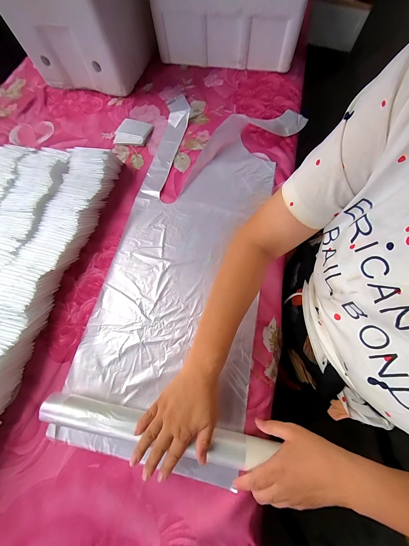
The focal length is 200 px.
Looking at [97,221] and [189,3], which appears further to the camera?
[189,3]

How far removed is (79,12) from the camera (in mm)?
571

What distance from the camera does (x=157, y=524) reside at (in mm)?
284

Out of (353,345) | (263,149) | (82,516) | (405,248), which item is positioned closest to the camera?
(405,248)

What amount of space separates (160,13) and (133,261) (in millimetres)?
727

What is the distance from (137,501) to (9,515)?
184 mm

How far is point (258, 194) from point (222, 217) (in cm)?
10.0

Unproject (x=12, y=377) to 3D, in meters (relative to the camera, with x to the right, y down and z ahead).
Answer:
(-0.319, 0.174, 0.340)

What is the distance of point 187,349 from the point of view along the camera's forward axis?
0.361 m

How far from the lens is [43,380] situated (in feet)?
1.155

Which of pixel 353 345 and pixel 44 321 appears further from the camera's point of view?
pixel 44 321

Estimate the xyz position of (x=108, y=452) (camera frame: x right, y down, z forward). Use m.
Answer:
(-0.147, 0.275, 0.313)

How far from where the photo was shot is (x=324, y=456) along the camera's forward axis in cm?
24.2

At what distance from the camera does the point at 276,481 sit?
0.810 ft

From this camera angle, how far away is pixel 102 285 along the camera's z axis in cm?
40.8

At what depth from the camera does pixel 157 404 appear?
0.294 m

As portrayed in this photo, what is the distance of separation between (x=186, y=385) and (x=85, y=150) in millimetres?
513

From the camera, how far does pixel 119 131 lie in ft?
1.733

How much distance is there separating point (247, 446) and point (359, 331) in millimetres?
223

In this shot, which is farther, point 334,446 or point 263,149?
point 263,149

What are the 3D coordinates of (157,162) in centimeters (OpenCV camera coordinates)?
(-11.7, -27.5, 51.1)

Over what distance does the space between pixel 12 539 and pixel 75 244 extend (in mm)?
445

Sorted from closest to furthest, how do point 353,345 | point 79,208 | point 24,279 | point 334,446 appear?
point 353,345 → point 334,446 → point 24,279 → point 79,208
